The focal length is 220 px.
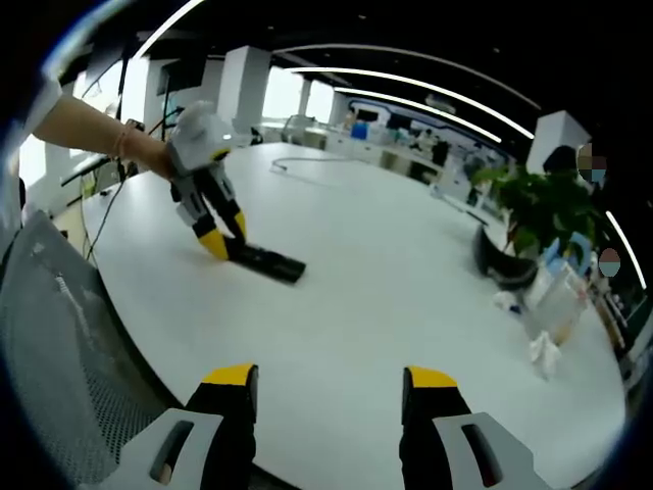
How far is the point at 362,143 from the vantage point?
2.342 metres

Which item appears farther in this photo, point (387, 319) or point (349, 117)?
point (349, 117)

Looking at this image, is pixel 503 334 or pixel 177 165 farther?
pixel 503 334

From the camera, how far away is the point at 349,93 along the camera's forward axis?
4.142 metres

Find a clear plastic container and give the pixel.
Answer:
[556,296]

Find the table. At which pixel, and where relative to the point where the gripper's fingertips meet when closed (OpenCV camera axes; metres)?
(388, 296), offset (0.072, -0.010, 0.155)

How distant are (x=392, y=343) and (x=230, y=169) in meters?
0.684

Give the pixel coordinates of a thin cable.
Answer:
[306,159]

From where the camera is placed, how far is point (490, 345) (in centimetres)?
23.2

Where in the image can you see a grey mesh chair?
[51, 347]

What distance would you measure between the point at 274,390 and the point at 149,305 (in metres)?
0.179

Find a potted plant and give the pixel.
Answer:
[536, 209]

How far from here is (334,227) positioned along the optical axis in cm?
40.8

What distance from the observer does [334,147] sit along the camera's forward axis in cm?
249.1

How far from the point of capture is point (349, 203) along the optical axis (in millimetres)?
522

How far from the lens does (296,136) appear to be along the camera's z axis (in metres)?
2.378

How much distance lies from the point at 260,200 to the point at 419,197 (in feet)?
1.917

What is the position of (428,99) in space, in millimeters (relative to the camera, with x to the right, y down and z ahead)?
(2302, -3737, 3471)

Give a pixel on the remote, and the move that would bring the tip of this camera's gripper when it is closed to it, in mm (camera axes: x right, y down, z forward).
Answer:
(273, 264), offset (-79, -53, 144)

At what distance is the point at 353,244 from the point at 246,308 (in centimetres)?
21.6

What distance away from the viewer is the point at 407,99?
12.182ft

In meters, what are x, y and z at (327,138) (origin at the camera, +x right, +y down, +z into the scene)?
(0.000, -1.628, 2.481)

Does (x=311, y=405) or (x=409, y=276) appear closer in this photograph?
(x=311, y=405)
